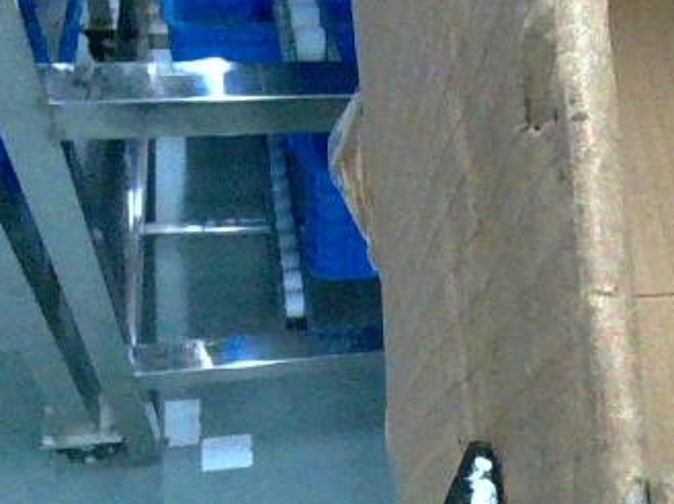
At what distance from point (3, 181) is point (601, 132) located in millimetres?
629

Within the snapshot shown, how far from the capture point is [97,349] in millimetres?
834

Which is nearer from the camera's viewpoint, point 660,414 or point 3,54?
point 660,414

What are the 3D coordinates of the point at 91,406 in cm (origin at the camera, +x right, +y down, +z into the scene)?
(-26.5, 17.1, 93.8)

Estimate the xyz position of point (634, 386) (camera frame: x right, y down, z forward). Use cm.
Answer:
(2.4, 1.1, 6.4)

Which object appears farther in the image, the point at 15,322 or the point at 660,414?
the point at 15,322

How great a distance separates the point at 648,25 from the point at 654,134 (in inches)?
1.87

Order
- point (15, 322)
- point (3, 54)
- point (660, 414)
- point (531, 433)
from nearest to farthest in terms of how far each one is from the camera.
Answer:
point (531, 433), point (660, 414), point (3, 54), point (15, 322)

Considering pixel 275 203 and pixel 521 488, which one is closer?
pixel 521 488

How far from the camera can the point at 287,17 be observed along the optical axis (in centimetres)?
72.9

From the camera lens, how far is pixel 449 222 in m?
0.12

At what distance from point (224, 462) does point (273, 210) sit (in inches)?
12.53

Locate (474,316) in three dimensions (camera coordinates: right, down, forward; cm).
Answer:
(1.8, 0.8, 10.5)

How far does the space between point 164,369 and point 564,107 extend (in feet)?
2.80

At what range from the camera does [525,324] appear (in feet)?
0.27

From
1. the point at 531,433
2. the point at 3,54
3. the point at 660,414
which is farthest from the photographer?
the point at 3,54

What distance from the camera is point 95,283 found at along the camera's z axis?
2.489 feet

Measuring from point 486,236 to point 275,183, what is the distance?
971 mm

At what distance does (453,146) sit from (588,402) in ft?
0.18

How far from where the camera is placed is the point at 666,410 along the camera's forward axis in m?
0.25

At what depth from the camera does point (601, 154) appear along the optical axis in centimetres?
6.8

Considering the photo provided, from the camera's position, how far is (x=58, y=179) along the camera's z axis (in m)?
0.65

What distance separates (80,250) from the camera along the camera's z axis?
724 millimetres
